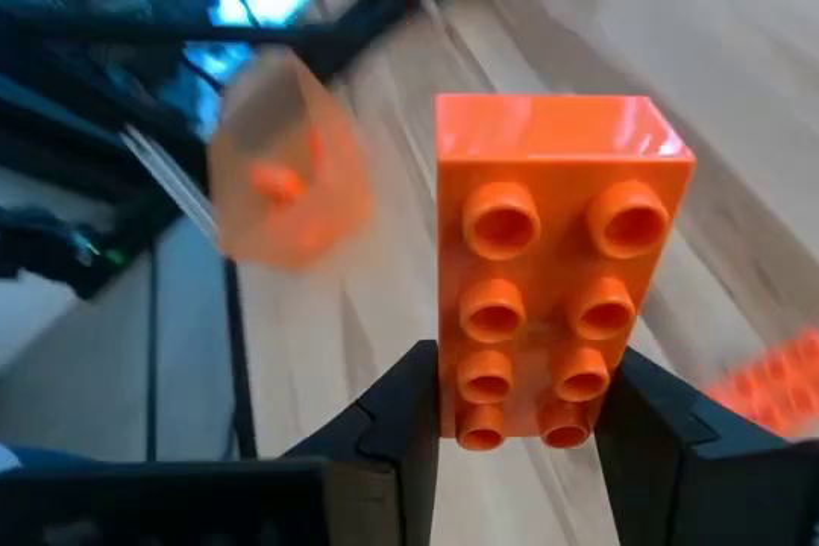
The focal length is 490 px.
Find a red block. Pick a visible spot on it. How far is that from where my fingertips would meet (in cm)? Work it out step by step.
Where the fingertips would meet: at (511, 358), depth ≈ 10.9 cm
Red block: at (554, 228), depth ≈ 6.5 cm
Ahead = object depth − fingertip depth = 6.5 − 10.9 = -4.4 cm
Right of the fingertips ≈ 0.1 cm
Down from the fingertips ≈ -2.5 cm
Straight-line distance = √(ahead² + right² + down²) = √((-4.4)² + 0.1² + (-2.5)²) = 5.1 cm
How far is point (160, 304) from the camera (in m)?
2.27
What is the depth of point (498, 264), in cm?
6.8
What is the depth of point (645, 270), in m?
0.07
